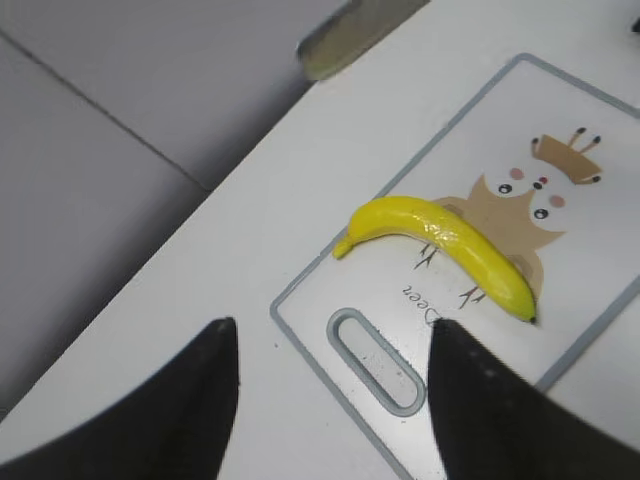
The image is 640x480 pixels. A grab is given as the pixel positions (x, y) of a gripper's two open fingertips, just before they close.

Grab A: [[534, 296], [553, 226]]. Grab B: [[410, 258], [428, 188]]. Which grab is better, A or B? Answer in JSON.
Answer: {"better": "B", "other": "finger_hits_object"}

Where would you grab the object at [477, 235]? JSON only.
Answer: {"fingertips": [[431, 263], [454, 202]]}

